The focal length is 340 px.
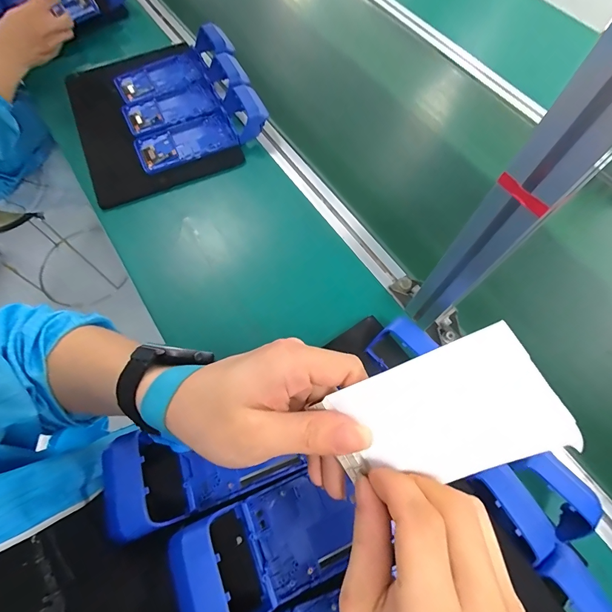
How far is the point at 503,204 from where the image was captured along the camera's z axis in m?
0.25

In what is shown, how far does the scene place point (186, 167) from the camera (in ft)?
1.90

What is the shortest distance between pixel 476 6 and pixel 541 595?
6.662 feet

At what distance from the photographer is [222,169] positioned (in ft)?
1.94

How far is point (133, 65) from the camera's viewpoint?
701 millimetres

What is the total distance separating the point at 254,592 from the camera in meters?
0.28

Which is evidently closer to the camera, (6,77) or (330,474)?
(330,474)

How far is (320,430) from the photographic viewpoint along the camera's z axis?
18.0cm

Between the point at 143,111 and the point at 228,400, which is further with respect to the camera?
the point at 143,111

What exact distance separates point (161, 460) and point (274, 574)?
5.45 inches

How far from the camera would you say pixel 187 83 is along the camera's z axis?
657 mm

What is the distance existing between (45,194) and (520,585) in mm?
1232

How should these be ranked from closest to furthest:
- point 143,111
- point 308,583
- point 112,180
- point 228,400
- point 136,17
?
point 228,400 < point 308,583 < point 112,180 < point 143,111 < point 136,17

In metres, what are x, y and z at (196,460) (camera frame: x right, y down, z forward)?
(-0.104, 0.146, 0.319)

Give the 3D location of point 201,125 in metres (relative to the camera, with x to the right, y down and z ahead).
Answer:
(-0.190, -0.327, 0.612)

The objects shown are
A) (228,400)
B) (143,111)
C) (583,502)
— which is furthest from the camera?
(143,111)

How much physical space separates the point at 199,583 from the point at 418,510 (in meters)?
0.20

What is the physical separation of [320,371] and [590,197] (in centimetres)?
78.0

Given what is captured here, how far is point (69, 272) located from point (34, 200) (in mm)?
702

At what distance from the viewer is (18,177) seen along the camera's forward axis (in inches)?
33.43

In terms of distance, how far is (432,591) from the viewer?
132 mm

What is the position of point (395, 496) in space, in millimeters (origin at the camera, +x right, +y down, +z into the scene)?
(43, 91, 160)

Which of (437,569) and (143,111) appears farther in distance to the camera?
(143,111)
